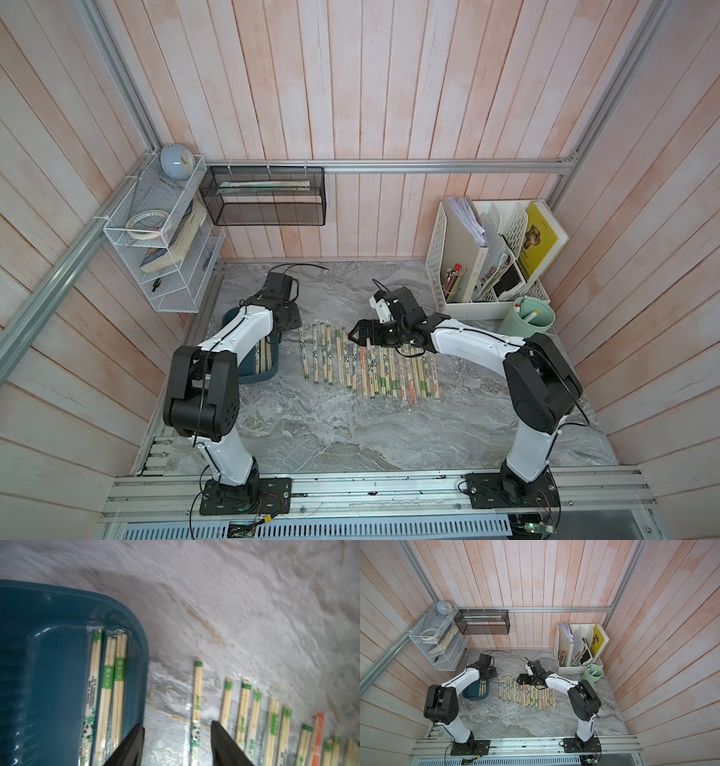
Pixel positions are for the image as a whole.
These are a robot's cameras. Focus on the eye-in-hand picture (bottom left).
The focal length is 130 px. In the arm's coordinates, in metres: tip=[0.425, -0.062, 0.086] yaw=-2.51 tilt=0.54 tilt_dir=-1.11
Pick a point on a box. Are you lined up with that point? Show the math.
Box: at (58, 677)
Spot straight below the gripper: (171, 701)
Gap right in the picture ~ -0.138 m
Gap up in the picture ~ 0.030 m
Picture right, in the arm's axes = (cos(yaw), sin(yaw)) = (cos(-2.51), sin(-2.51)) = (-0.807, -0.590)
Picture up, in the arm's axes = (-sin(yaw), cos(yaw)) = (0.590, -0.807)
Move = gap right * picture right + gap up * picture up = -0.138 * (-0.807, -0.590) + 0.030 * (0.590, -0.807) = (0.129, 0.057) m
Goal = tip + move = (0.425, -0.062) + (0.129, 0.057) = (0.554, -0.005) m
Length of the move = sqrt(0.129**2 + 0.057**2) = 0.141 m
Lined up (within 0.02 m)? 0.141 >= 0.02, so no
